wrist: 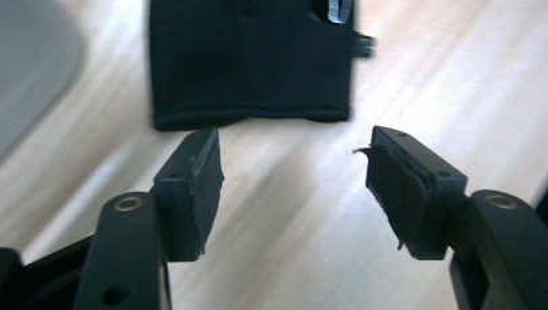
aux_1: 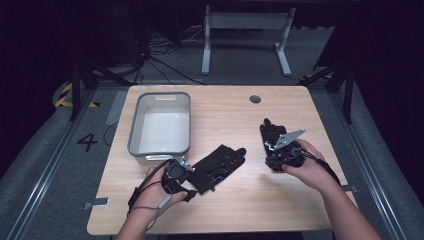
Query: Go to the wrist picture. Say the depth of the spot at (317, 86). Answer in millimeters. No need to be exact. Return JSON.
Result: {"answer_mm": 140}
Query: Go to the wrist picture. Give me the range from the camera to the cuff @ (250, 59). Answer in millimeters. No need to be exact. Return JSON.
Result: {"answer_mm": 140}
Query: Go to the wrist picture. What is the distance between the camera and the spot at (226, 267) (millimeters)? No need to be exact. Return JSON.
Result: {"answer_mm": 132}
